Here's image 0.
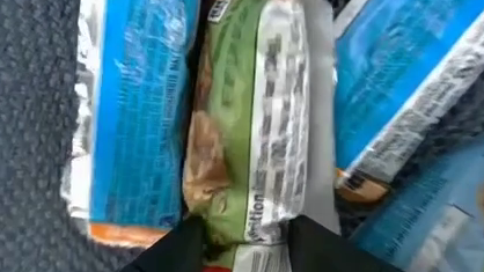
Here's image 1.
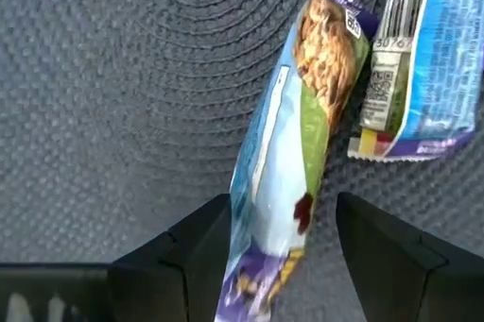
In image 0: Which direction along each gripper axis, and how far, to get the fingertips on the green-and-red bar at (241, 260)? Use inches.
Head 0.1 inches to the left, 0.0 inches down and 0.5 inches back.
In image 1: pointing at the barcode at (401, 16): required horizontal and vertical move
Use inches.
Roughly 1.4 inches to the right and 2.5 inches up.
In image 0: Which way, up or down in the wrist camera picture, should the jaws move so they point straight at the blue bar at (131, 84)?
Nudge it up.
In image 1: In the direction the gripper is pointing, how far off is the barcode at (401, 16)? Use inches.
Close to 0.4 inches.
